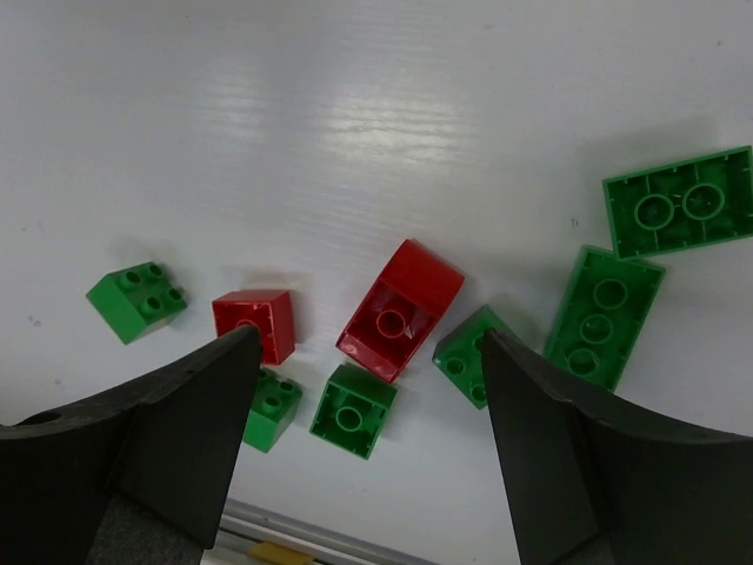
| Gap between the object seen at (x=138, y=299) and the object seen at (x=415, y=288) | 8.8 centimetres |
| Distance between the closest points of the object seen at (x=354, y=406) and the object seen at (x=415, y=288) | 1.0 centimetres |
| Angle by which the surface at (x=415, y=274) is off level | 44 degrees |
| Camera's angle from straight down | 21 degrees |
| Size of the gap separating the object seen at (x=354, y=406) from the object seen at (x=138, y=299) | 8.6 centimetres |
